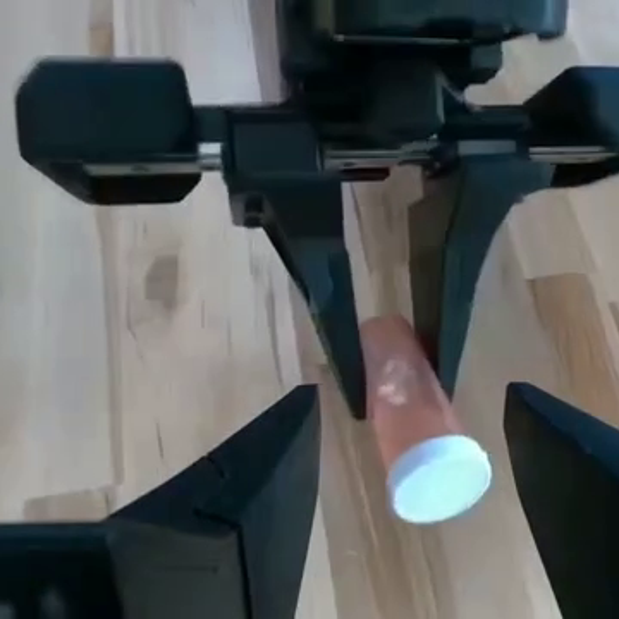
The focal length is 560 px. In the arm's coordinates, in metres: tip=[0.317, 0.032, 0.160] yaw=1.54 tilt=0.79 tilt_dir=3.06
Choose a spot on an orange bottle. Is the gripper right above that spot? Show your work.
Orange bottle: pixel (435, 458)
Going straight down, the gripper lands at: (402, 439)
Error right in the image: about 0.007 m
Error up in the image: about -0.006 m
Image right, in the arm's axes = (cos(yaw), sin(yaw)) = (cos(1.54), sin(1.54)) = (0.031, 1.000)
Image up, in the arm's axes = (-sin(yaw), cos(yaw)) = (-1.000, 0.031)
Move = error right * image right + error up * image up = 0.007 * (0.031, 1.000) + (-0.006) * (-1.000, 0.031) = (0.006, 0.007) m
New position = tip + move = (0.317, 0.032) + (0.006, 0.007) = (0.323, 0.039) m
Length of the move = sqrt(0.006^2 + 0.007^2) = 0.009 m
Lined up (within 0.02 m)? 0.009 < 0.02, so yes
